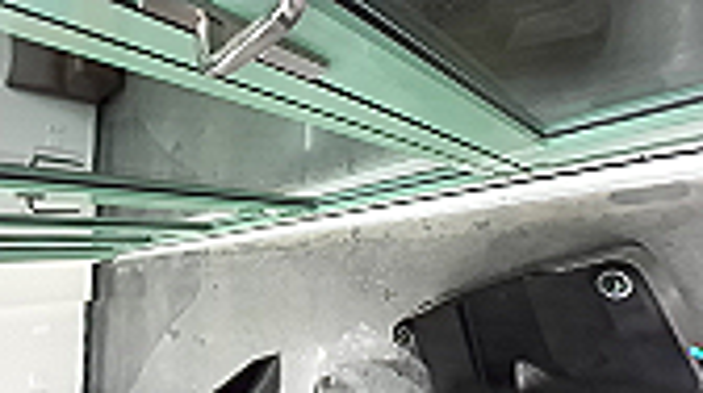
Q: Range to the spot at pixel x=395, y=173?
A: Looks like 143 centimetres.
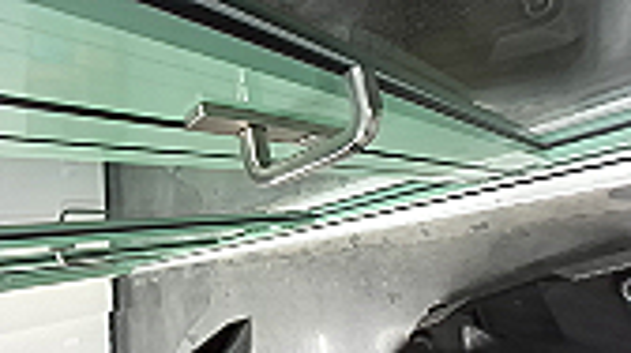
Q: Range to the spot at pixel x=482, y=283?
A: Looks like 117 centimetres.
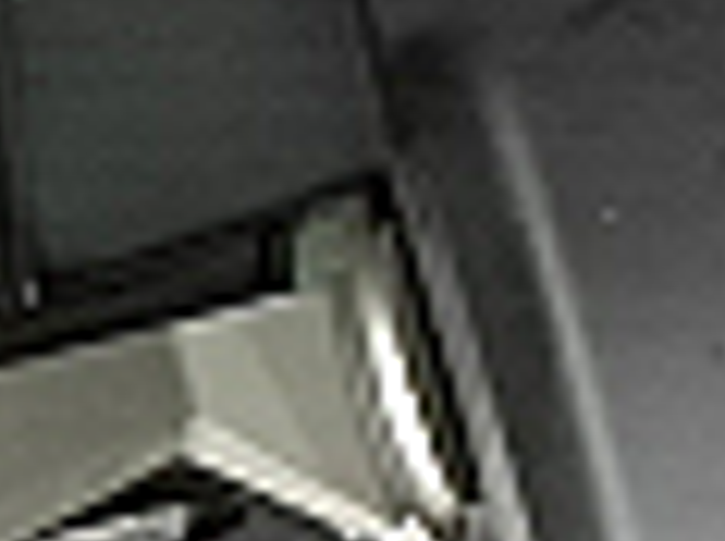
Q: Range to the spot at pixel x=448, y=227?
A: Looks like 47 centimetres.
